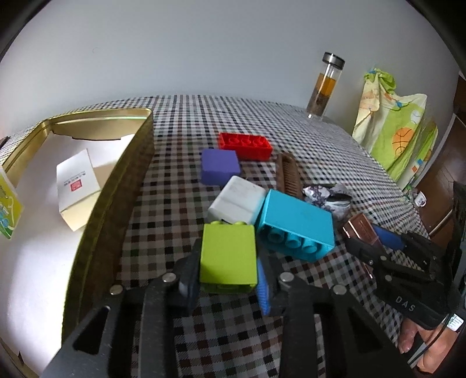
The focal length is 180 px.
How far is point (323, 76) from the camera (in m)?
0.349
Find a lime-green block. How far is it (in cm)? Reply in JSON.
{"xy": [228, 257], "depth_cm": 9.4}
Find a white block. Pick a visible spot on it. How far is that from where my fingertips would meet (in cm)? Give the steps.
Where the fingertips would meet: pixel (227, 244), depth ≈ 13.1 cm
White block: pixel (236, 201), depth ≈ 14.0 cm
Ahead = object depth − fingertip depth = 14.0 − 13.1 = 0.9 cm
Right of the fingertips ≈ 0.7 cm
Down from the fingertips ≈ -3.2 cm
Total distance = √(ahead² + right² + down²) = √(0.9² + 0.7² + (-3.2)²) = 3.4 cm
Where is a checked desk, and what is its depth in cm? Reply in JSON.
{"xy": [291, 128], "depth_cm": 33.5}
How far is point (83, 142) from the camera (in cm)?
17.5
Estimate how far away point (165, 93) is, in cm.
35.1
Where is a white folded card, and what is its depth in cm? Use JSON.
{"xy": [77, 186], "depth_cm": 10.2}
